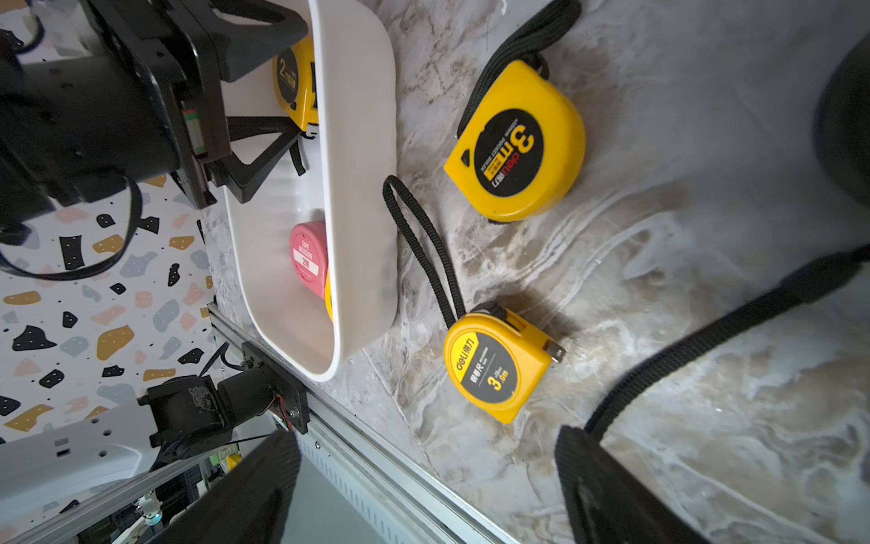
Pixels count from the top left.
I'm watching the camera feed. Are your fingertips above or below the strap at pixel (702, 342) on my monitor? Below.
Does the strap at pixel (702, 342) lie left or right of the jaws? right
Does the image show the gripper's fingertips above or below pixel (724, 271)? Below.
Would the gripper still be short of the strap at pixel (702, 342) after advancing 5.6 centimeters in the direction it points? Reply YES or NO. NO.
